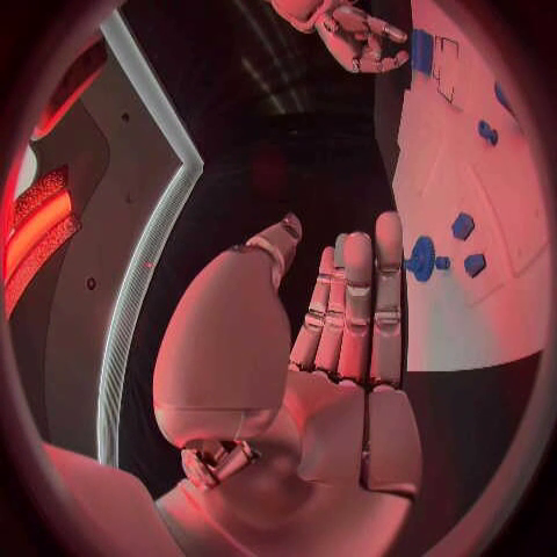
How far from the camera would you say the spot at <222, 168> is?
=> 121.1cm
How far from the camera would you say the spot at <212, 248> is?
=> 91.4cm
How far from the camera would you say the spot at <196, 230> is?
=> 104.9cm
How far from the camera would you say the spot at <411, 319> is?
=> 22.7cm
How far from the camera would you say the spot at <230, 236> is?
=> 88.5cm
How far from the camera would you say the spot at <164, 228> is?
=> 116.0cm
